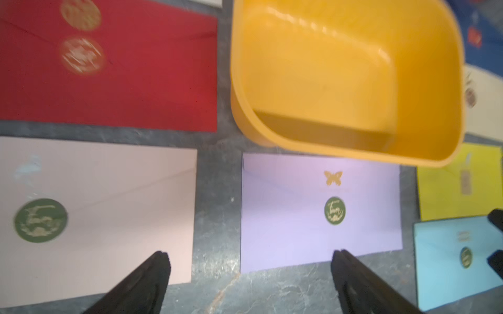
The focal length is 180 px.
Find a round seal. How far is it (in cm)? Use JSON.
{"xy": [334, 205], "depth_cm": 20.5}
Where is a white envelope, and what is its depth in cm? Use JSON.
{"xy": [123, 189], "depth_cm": 14.6}
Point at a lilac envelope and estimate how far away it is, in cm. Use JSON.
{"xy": [289, 233], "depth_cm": 18.7}
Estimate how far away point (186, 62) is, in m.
0.17
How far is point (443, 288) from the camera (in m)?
0.25
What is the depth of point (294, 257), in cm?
18.8
